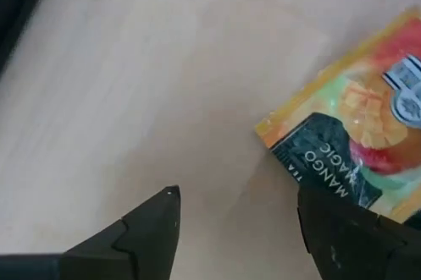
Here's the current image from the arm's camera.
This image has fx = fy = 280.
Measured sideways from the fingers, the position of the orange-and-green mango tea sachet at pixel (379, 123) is 51 mm to the right.
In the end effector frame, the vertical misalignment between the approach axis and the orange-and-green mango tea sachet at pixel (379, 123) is 28 mm up.
